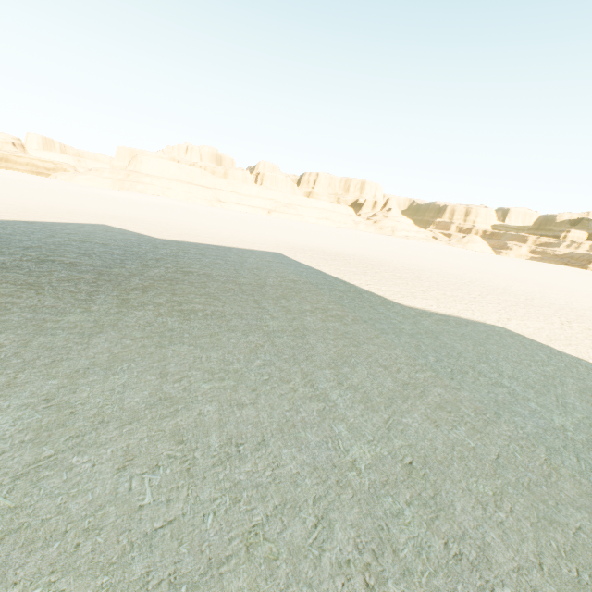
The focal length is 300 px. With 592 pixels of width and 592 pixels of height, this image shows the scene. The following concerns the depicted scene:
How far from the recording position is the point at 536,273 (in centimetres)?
4128

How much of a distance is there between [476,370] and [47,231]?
52.4 ft

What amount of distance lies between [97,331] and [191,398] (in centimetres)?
244

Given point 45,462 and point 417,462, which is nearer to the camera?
point 45,462

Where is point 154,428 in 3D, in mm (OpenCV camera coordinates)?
(-1504, 1406, 3135)

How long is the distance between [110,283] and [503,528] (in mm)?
8382

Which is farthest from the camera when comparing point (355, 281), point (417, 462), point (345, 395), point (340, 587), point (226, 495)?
point (355, 281)

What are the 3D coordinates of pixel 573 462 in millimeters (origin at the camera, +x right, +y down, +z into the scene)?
(3501, 2103, 3729)

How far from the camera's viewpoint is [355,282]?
12.8 m

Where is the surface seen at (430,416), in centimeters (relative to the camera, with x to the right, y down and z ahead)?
(190, 170, 418)

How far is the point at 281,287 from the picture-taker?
988 centimetres

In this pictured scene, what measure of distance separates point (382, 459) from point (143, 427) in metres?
2.59

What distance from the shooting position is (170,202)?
5962cm

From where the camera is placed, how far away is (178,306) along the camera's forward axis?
663 centimetres

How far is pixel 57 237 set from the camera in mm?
11633

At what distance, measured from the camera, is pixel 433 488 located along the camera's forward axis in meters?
2.98

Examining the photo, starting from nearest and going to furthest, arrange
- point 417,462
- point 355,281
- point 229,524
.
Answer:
point 229,524 → point 417,462 → point 355,281

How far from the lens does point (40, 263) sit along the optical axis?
8031mm

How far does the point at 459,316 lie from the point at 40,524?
10823 millimetres

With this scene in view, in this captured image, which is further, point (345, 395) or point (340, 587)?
point (345, 395)

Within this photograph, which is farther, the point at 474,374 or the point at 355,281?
the point at 355,281

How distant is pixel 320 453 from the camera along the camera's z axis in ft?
10.4

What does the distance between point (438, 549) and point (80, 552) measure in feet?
8.77
